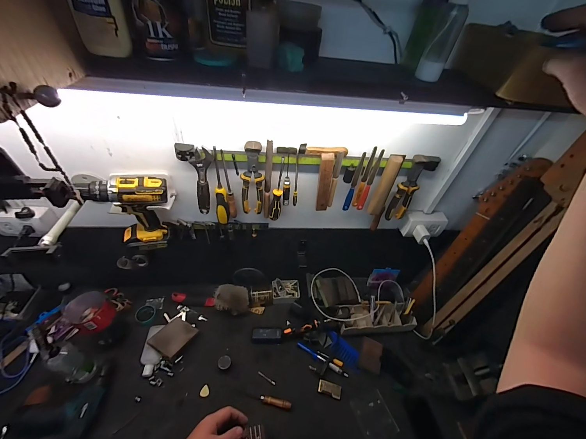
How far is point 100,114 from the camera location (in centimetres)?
51.9

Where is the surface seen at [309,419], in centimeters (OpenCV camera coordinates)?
(5.0, 58.4, 74.1)

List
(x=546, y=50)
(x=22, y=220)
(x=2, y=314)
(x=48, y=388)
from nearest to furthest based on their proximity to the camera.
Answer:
(x=546, y=50)
(x=22, y=220)
(x=48, y=388)
(x=2, y=314)

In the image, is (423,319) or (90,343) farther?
(423,319)

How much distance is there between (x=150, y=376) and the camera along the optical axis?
2.519ft

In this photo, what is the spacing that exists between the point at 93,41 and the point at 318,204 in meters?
0.53

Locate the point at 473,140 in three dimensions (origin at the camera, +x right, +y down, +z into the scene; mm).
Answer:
(445, -196, 625)

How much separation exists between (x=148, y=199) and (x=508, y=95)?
717mm

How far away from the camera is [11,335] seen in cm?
79.3

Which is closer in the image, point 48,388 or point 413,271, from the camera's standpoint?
point 48,388

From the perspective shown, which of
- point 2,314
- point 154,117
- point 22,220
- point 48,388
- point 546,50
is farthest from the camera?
point 2,314

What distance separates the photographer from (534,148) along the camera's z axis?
2.192 feet

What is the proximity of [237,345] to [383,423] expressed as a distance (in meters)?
0.50

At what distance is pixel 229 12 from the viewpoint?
1.227 feet

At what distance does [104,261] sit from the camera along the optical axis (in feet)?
3.57

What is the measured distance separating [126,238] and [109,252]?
563 mm

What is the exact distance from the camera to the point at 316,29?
41.8 cm

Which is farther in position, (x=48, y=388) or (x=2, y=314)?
(x=2, y=314)

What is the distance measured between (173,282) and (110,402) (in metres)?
0.38

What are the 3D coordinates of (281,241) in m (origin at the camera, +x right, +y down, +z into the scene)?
(-0.042, 0.086, 0.969)

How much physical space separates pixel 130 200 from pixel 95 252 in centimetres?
67.8

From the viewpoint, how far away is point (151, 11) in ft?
1.04

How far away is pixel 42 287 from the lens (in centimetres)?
90.9
